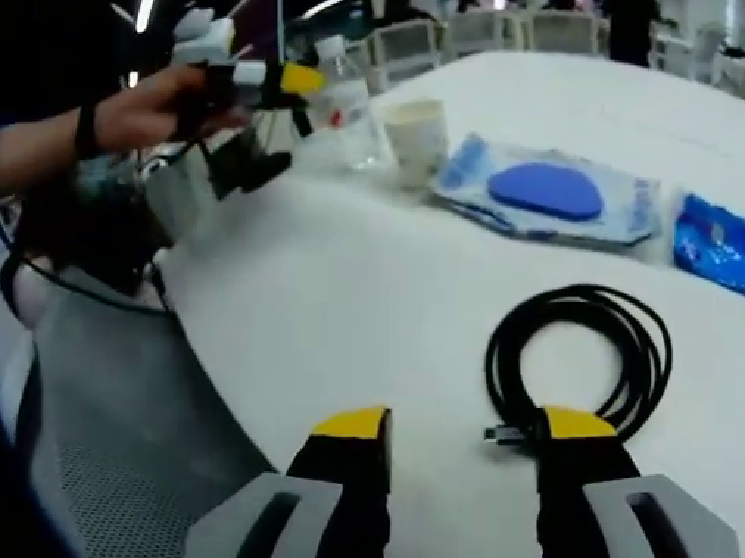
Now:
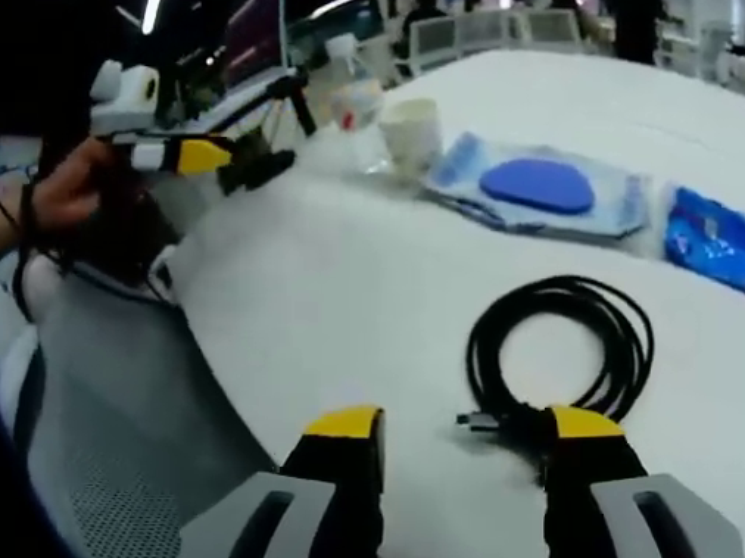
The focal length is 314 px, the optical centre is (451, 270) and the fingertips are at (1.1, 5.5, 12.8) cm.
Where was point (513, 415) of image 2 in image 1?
[534, 427]
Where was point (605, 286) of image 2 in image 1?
[622, 295]
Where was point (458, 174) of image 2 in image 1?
[465, 178]
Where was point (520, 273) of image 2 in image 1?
[533, 280]
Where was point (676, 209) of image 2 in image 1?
[684, 216]
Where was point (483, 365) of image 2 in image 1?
[503, 375]
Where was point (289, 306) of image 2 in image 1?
[292, 314]
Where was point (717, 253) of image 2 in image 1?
[723, 259]
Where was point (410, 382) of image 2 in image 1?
[421, 388]
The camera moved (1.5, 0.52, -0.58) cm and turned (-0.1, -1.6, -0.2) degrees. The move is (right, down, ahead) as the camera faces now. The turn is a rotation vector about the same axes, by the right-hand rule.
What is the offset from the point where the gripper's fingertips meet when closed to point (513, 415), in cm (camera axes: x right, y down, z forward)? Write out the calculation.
Match in image 1: (534, 427)
Lens distortion: too large to triangulate
Depth: about 14.1 cm
Right of the camera: about 3.1 cm
Down from the camera: about 7.2 cm
Offset = (right, down, depth) - fingertips = (3.1, 7.2, 14.1) - (1.1, 5.5, 12.8) = (2.0, 1.7, 1.3) cm
Would the fingertips close on that exact spot? maybe
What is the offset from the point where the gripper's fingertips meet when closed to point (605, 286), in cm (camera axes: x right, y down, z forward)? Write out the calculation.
Match in image 1: (622, 295)
Lens distortion: too large to triangulate
Depth: about 17.8 cm
Right of the camera: about 9.6 cm
Down from the camera: about 1.0 cm
Offset = (right, down, depth) - fingertips = (9.6, 1.0, 17.8) - (1.1, 5.5, 12.8) = (8.5, -4.5, 5.0) cm
Would the fingertips close on that exact spot? no
